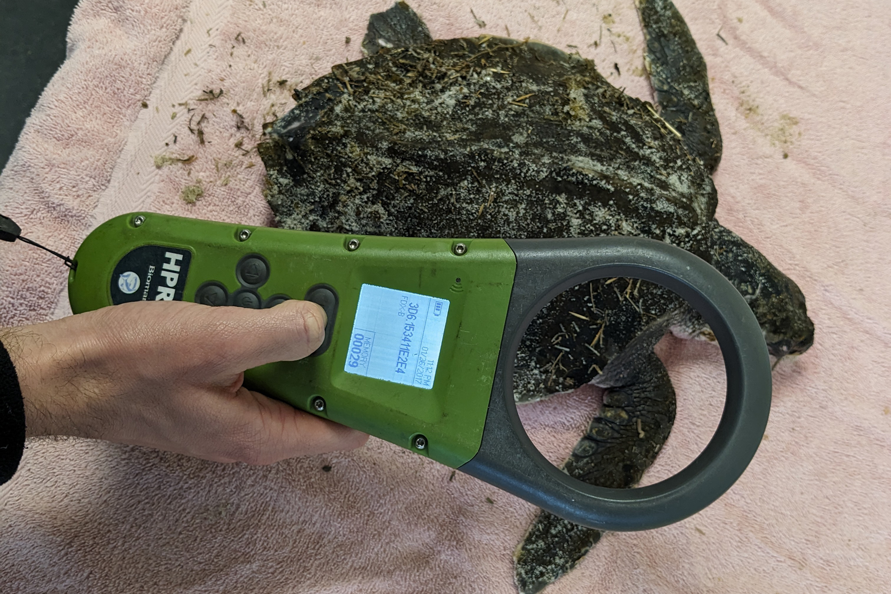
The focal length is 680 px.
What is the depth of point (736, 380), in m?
0.271
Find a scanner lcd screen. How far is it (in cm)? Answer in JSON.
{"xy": [397, 336], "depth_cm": 28.9}
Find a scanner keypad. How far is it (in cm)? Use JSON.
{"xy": [247, 289], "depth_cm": 29.8}
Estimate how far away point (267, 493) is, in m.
0.393
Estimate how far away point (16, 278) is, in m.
0.393
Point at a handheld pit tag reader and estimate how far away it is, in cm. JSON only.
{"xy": [437, 341], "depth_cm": 28.7}
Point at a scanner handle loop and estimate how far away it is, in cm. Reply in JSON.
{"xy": [736, 418], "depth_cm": 27.0}
